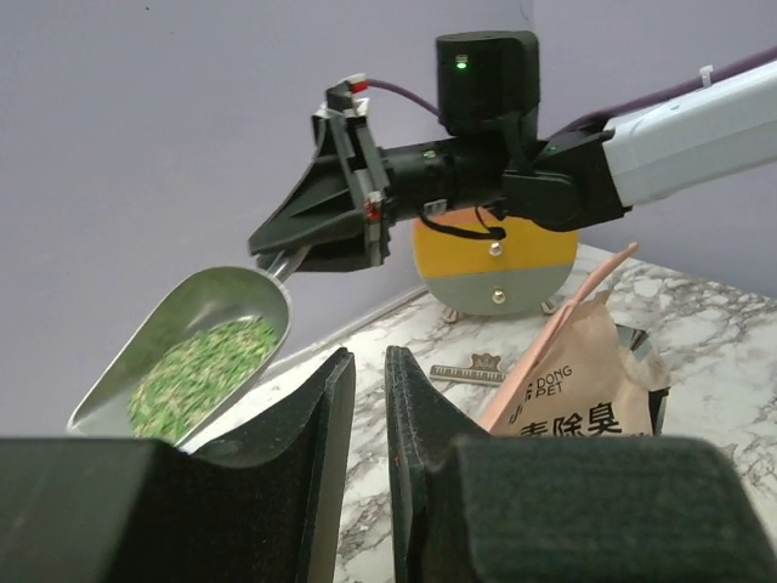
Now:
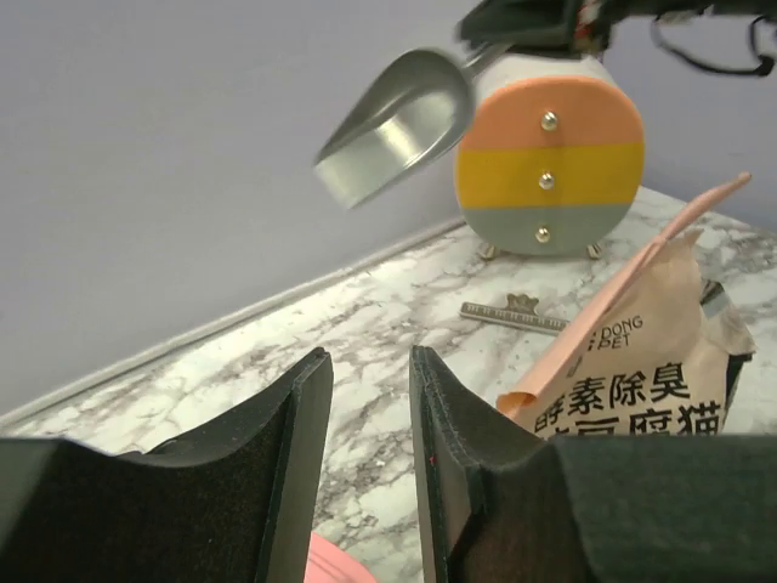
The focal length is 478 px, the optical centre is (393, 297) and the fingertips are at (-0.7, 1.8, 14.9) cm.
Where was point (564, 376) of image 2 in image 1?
[506, 424]
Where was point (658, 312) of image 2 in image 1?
[584, 361]
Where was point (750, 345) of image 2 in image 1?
[669, 382]
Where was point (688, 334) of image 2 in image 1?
[613, 377]
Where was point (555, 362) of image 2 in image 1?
[495, 412]
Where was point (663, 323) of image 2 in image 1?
[589, 370]
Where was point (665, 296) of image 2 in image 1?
[588, 347]
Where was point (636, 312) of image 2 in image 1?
[565, 363]
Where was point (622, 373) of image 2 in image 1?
[561, 416]
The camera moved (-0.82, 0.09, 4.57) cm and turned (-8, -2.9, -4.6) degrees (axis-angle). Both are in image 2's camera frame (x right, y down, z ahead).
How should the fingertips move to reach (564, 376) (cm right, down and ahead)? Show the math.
Match in image 1: (506, 424)
Lens distortion: small
Corrected for the turn = (506, 424) rotated by (8, 2.9, 4.6) degrees = (521, 365)
Parallax in x = 521 - 564 = -43 px
Pixels from centre = 521 - 393 = 128 px
Depth = (focal length * move right - pixels from centre * move ahead) / parallax = (478 * (-0.82) - 128 * 4.57) / (-43) = (-391.96 - 584.96) / (-43) = -976.92 / (-43) = 22.7 cm
Right of the camera = (x - centre x) * depth / focal length = (564 - 393) * 22.7 / 478 = 8.1 cm
Down from the camera = (y - centre y) * depth / focal length = (376 - 297) * 22.7 / 478 = 3.8 cm
Offset = (right, down, depth) - fingertips = (8.1, 3.8, 22.7) - (-0.7, 1.8, 14.9) = (8.8, 2.0, 7.8) cm
Between the fingers? no
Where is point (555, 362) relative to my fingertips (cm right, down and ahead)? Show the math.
Match in image 1: (495, 412)
Lens distortion: small
Corrected for the turn = (495, 412) rotated by (8, 2.9, 4.6) degrees = (511, 353)
Parallax in x = 511 - 555 = -44 px
Pixels from centre = 511 - 393 = 118 px
Depth = (focal length * move right - pixels from centre * move ahead) / parallax = (478 * (-0.82) - 118 * 4.57) / (-44) = (-391.96 - 539.26) / (-44) = -931.22 / (-44) = 21.2 cm
Right of the camera = (x - centre x) * depth / focal length = (555 - 393) * 21.2 / 478 = 7.2 cm
Down from the camera = (y - centre y) * depth / focal length = (362 - 297) * 21.2 / 478 = 2.9 cm
Offset = (right, down, depth) - fingertips = (7.2, 2.9, 21.2) - (-0.7, 1.8, 14.9) = (7.9, 1.1, 6.3) cm
Between the fingers? no
